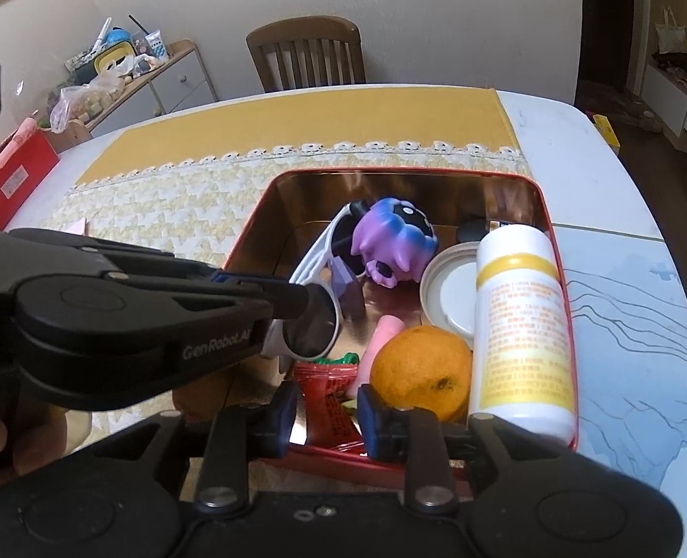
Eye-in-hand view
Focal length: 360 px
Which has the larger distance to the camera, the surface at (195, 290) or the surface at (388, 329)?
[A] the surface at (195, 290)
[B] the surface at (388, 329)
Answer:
B
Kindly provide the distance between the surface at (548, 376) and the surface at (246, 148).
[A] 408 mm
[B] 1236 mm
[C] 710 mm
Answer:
A
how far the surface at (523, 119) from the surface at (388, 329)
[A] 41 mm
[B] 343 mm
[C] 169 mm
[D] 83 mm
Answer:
B
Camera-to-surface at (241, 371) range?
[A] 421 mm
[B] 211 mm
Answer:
B
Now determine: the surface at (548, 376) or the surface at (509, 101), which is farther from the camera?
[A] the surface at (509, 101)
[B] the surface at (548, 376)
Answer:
A
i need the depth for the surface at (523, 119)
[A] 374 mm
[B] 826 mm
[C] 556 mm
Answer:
A
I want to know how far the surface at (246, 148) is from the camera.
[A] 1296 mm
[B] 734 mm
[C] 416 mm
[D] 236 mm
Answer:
C
